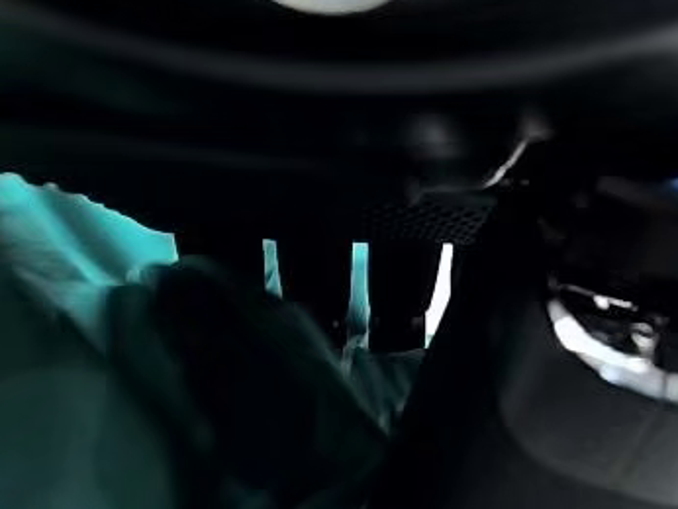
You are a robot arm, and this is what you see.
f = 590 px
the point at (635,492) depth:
55 millimeters
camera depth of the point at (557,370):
53 millimeters
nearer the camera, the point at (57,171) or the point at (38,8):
The point at (38,8)
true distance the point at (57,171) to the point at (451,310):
47 millimeters
